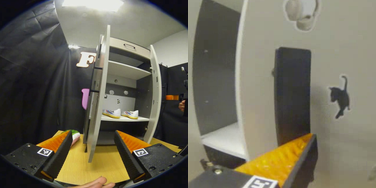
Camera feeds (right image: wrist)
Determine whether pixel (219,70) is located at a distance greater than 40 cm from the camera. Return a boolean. True
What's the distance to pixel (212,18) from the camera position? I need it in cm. 52 cm.
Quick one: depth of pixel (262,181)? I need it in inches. 3 in.
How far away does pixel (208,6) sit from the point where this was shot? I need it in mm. 485 mm.
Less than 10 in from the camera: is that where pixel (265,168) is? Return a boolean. True
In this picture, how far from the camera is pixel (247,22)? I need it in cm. 14 cm.
